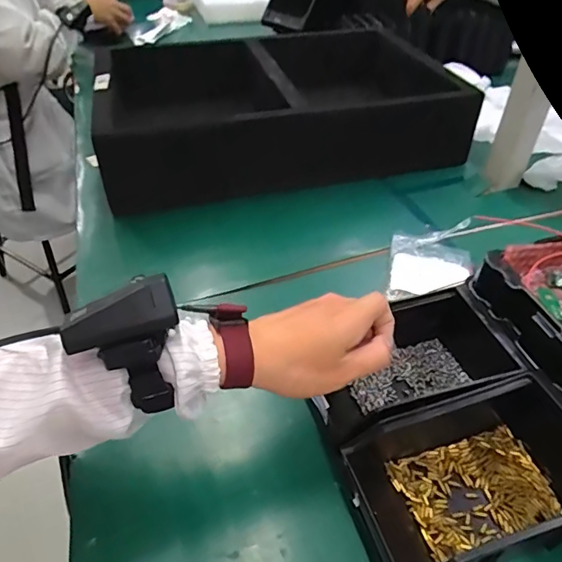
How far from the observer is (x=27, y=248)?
5.479 feet

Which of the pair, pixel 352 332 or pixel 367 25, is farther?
pixel 367 25

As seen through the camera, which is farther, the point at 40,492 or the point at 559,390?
the point at 40,492

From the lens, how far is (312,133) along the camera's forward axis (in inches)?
26.69

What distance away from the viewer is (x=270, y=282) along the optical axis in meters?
0.57

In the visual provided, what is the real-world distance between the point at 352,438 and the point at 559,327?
0.597ft

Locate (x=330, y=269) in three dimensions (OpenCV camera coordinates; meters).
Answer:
(0.061, -0.014, 0.585)

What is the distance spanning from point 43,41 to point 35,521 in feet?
3.10

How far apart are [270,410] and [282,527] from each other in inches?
3.86

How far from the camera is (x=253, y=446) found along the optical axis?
417 mm

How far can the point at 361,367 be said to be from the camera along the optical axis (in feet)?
1.11

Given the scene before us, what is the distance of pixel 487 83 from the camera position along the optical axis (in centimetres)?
92.4

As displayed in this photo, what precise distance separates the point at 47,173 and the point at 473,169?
120.7cm

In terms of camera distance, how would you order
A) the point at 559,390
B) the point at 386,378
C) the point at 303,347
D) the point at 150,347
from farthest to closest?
1. the point at 386,378
2. the point at 559,390
3. the point at 303,347
4. the point at 150,347

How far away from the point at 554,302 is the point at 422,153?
1.262 feet

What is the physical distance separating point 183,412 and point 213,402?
12.5 centimetres

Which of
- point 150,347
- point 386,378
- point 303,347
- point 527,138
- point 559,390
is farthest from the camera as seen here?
point 527,138

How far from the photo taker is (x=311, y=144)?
2.266 ft

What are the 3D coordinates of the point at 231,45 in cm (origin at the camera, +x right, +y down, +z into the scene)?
(-9.3, -43.8, 88.3)

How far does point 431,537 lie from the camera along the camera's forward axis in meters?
0.35

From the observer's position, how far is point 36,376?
0.29m

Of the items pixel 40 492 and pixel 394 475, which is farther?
pixel 40 492

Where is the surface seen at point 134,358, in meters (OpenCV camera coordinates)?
(-0.090, 0.048, 0.291)
